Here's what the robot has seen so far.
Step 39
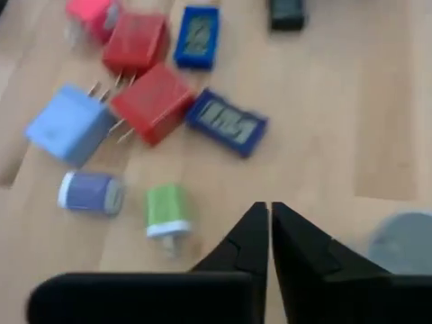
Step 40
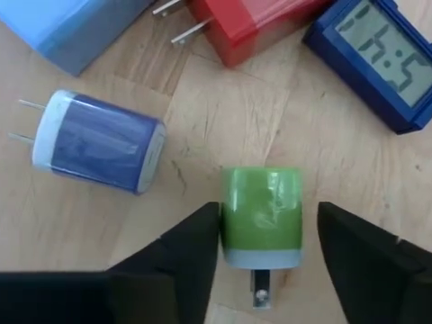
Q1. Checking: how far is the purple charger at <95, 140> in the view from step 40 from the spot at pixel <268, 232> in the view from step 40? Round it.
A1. I get 0.06m.

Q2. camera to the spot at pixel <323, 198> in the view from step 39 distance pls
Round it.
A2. It's roughly 0.22m from the lens.

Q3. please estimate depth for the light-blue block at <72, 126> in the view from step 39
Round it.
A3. The light-blue block at <72, 126> in the view from step 39 sits about 0.23m away.

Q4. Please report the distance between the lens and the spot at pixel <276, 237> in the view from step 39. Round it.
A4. Around 0.09m.

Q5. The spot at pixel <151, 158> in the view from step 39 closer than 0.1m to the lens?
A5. No.

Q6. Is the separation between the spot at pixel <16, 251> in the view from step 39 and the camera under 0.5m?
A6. Yes.

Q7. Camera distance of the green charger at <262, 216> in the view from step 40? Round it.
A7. About 0.09m.

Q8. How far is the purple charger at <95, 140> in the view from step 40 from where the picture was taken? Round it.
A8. I'd say 0.09m.

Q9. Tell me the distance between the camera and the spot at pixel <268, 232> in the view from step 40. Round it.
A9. 0.09m or so.

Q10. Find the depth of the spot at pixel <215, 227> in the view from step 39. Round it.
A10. Around 0.23m.

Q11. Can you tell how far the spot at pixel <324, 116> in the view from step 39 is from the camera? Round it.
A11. 0.24m from the camera.

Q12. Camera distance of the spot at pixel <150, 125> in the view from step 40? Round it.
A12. Roughly 0.10m from the viewpoint.

